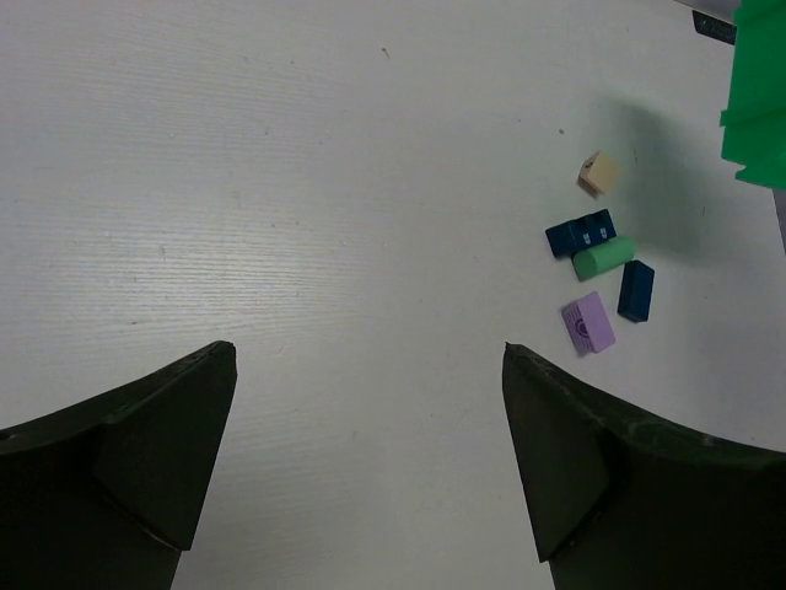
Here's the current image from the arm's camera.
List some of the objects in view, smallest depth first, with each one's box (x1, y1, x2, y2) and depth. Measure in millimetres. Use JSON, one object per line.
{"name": "green plastic object", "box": [721, 0, 786, 189], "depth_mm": 367}
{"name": "purple block", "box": [562, 291, 615, 353], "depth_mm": 447}
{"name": "dark blue block", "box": [545, 209, 617, 258], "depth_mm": 454}
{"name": "green plastic object", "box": [572, 236, 635, 280], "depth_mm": 471}
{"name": "dark blue block", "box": [618, 261, 655, 322], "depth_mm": 493}
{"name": "beige wooden block", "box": [580, 151, 620, 194], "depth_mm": 495}

